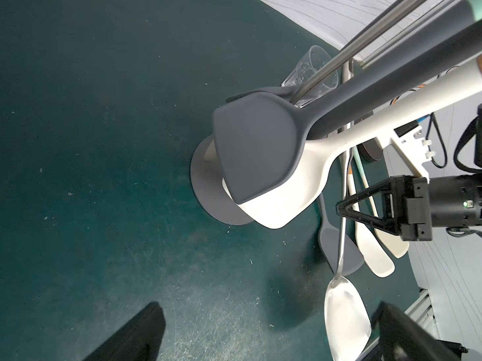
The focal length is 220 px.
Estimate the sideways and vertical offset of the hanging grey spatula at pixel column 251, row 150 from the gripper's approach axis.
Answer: 1.8 centimeters left and 2.6 centimeters up
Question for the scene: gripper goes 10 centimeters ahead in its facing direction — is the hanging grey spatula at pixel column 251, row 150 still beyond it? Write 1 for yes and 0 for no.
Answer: 1
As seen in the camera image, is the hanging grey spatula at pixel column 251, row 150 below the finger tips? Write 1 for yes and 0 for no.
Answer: 0
